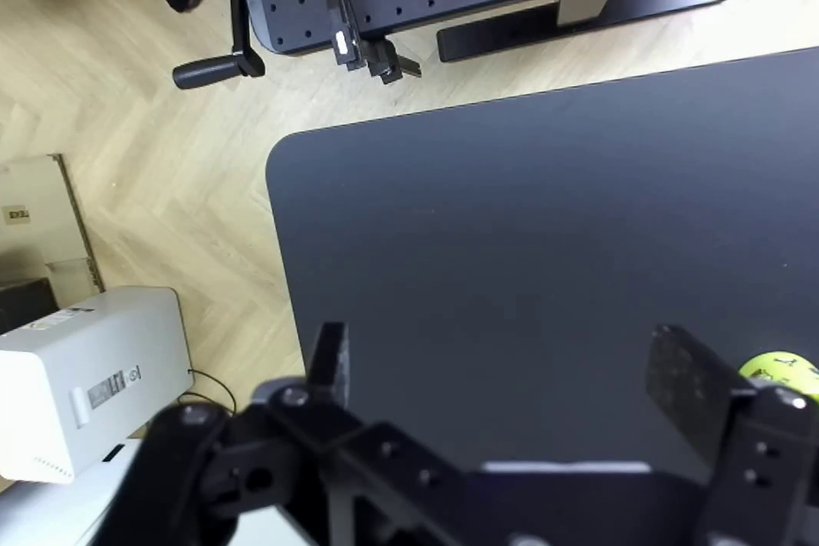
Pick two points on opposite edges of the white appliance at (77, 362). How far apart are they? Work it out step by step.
Real size ~ 37.8 cm
Edges: (57, 311), (112, 446)
Size in pixels = sqrt((112 - 57)**2 + (446 - 311)**2) = 146 px
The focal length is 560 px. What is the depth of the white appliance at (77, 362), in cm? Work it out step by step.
Depth = focal length * real size / size in pixels = 560 * 37.8 / 146 = 145.0 cm
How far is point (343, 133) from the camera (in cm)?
67.5
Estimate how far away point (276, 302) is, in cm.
161.1
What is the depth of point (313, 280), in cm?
73.9
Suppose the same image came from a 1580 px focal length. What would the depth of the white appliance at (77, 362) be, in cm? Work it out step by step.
Depth = focal length * real size / size in pixels = 1580 * 37.8 / 146 = 409.1 cm
